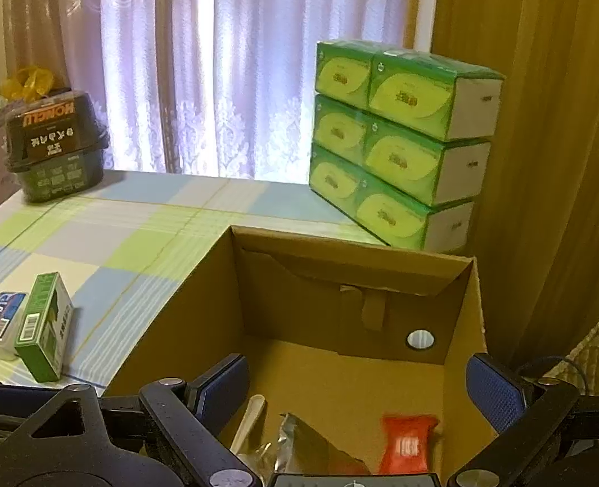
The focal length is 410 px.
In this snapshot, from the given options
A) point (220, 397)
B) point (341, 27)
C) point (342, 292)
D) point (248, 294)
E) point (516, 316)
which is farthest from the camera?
point (341, 27)

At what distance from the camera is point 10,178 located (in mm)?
1256

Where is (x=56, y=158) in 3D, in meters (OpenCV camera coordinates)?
(-0.433, -0.151, 0.647)

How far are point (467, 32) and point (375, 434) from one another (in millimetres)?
550

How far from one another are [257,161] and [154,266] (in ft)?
3.954

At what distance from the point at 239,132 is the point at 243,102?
124 millimetres

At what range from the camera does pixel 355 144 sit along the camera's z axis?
22.39 inches

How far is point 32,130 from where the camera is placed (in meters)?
0.607

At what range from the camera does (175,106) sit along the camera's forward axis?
155.1 cm

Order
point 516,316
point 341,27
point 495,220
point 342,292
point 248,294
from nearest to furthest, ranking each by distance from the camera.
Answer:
point 342,292 → point 248,294 → point 495,220 → point 516,316 → point 341,27

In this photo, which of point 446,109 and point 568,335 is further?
point 568,335

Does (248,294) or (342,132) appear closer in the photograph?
(248,294)

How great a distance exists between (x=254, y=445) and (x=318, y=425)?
5.9 centimetres

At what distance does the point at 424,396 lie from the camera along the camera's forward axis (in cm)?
36.0

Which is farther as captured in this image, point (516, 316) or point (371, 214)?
point (516, 316)

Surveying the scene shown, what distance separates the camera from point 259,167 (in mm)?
1692

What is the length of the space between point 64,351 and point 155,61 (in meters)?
1.337

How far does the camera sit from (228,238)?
1.190 feet

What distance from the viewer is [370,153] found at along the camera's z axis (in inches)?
21.41

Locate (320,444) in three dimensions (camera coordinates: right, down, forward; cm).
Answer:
(1.2, 13.5, 26.2)

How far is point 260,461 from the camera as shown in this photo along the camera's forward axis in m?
0.307

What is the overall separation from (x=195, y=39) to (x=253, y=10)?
9.43 inches

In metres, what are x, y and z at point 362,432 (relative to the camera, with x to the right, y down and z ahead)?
(0.051, 0.162, 0.333)
